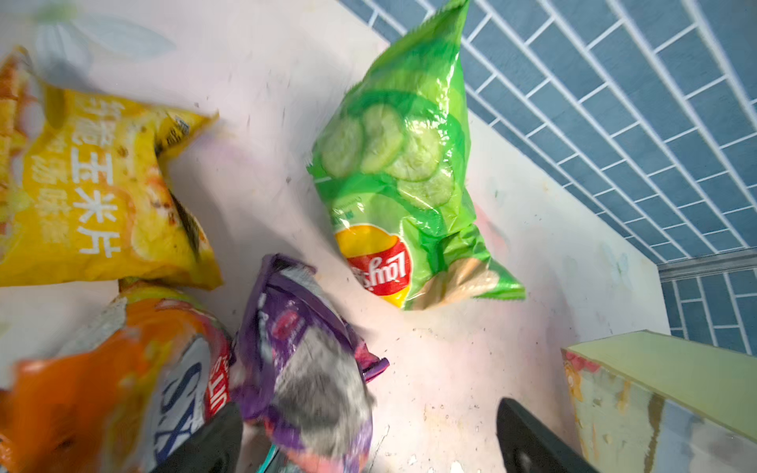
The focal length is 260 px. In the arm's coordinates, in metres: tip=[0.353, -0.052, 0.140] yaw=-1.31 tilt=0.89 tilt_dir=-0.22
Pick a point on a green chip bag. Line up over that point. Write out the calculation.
Green chip bag: at (405, 172)
Spot straight below the gripper: (286, 369)
Gap right in the image ≈ 0.037 m
Gap up in the image ≈ 0.110 m
Image right, in the arm's axes = (cos(yaw), sin(yaw)) = (cos(-1.31), sin(-1.31)) = (0.258, -0.966)
Image up, in the arm's axes = (-sin(yaw), cos(yaw)) = (0.966, 0.258)
Move = gap right * image right + gap up * image up = 0.037 * (0.258, -0.966) + 0.110 * (0.966, 0.258) = (0.116, -0.007) m
New position = tip + move = (0.353, -0.052) + (0.116, -0.007) = (0.469, -0.059) m
Length of the move = sqrt(0.116^2 + (-0.007)^2) = 0.116 m
Already lined up (within 0.02 m)? 0.116 >= 0.02, so no
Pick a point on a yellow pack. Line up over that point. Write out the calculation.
Yellow pack: at (94, 197)
Spot straight below the gripper: (286, 369)
Gap right in the image ≈ -0.113 m
Gap up in the image ≈ 0.086 m
Image right, in the arm's axes = (cos(yaw), sin(yaw)) = (cos(-1.31), sin(-1.31)) = (0.258, -0.966)
Image up, in the arm's axes = (-sin(yaw), cos(yaw)) = (0.966, 0.258)
Move = gap right * image right + gap up * image up = -0.113 * (0.258, -0.966) + 0.086 * (0.966, 0.258) = (0.054, 0.131) m
New position = tip + move = (0.353, -0.052) + (0.054, 0.131) = (0.407, 0.079) m
Length of the move = sqrt(0.054^2 + 0.131^2) = 0.142 m
Already lined up (within 0.02 m)? 0.142 >= 0.02, so no
